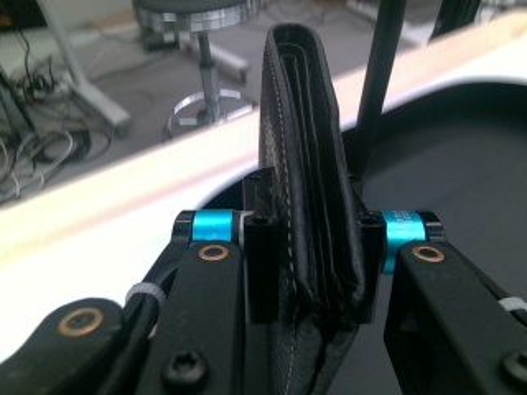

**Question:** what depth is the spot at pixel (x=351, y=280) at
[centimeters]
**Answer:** 7.3 cm

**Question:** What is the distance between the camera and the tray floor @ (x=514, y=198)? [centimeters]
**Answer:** 21.1 cm

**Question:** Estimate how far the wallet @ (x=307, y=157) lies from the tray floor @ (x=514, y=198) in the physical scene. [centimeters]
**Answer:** 18.6 cm

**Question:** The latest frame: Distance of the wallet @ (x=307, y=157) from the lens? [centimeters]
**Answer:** 8.8 cm

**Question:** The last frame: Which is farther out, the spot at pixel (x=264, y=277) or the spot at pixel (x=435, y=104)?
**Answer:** the spot at pixel (x=435, y=104)

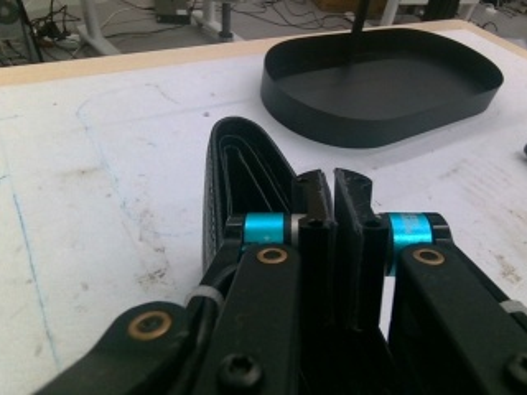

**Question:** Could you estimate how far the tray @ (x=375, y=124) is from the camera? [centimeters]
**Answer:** 28.9 cm

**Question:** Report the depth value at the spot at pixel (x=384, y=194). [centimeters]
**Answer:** 26.8 cm

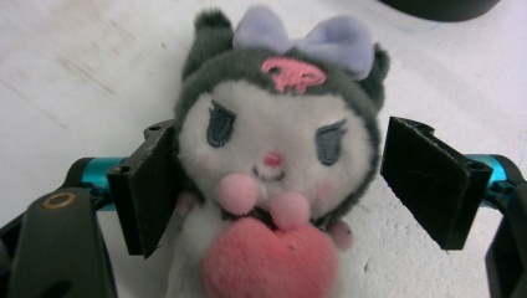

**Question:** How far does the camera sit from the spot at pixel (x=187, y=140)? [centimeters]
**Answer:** 7.8 cm

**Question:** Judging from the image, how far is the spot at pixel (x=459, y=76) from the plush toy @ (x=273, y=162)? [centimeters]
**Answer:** 15.1 cm

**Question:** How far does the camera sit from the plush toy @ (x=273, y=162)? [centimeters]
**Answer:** 7.2 cm

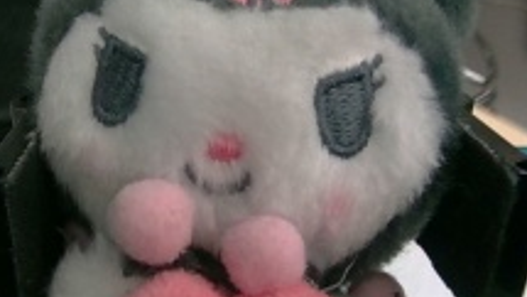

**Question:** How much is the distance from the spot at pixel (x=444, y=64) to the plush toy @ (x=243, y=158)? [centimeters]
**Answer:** 3.5 cm

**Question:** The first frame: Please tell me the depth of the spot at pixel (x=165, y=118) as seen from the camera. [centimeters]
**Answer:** 139.7 cm

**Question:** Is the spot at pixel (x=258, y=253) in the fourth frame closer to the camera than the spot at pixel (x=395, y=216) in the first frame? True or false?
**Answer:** true

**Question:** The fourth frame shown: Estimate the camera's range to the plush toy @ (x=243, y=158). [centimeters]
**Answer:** 7.2 cm

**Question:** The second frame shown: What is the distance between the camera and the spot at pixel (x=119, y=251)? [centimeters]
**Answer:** 21.4 cm

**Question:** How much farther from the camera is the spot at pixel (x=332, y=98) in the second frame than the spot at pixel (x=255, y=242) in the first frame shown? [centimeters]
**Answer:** 27.5 cm

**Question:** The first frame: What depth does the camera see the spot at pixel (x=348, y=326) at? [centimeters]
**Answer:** 7.3 cm

